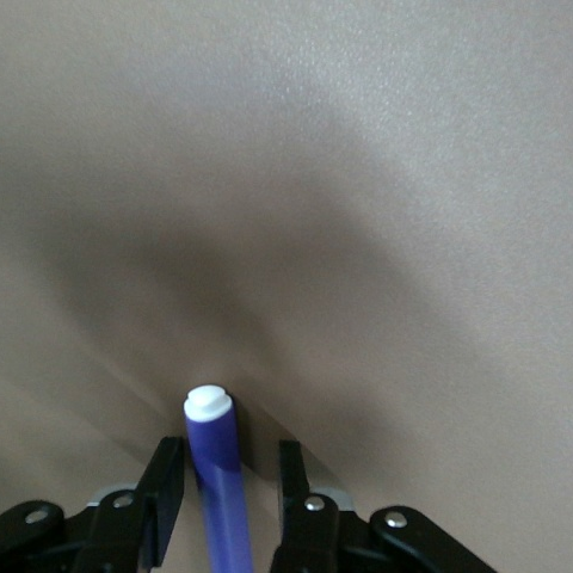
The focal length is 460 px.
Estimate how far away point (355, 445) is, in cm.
14.8
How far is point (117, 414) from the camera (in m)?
0.150
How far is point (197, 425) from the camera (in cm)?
13.7
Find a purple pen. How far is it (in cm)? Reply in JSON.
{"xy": [209, 408], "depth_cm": 13.7}
